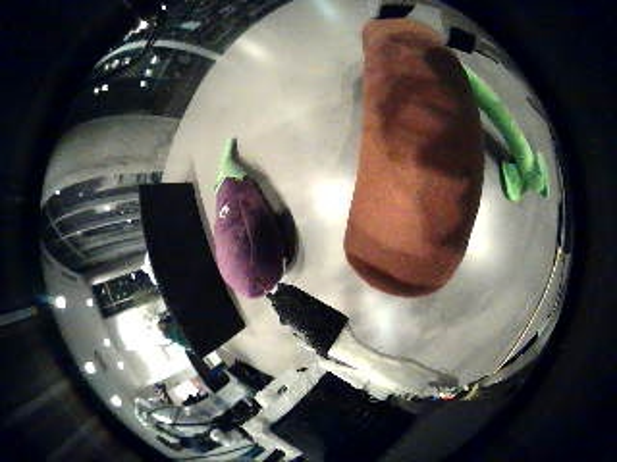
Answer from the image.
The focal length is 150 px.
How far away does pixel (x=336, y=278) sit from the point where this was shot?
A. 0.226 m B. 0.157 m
B.
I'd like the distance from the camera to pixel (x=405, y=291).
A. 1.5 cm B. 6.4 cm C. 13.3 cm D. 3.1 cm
B.
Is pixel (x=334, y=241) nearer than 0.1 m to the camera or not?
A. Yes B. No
B.
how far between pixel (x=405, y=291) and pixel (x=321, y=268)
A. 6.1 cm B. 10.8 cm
B.
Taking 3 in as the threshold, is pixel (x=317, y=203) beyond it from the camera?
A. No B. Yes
B.
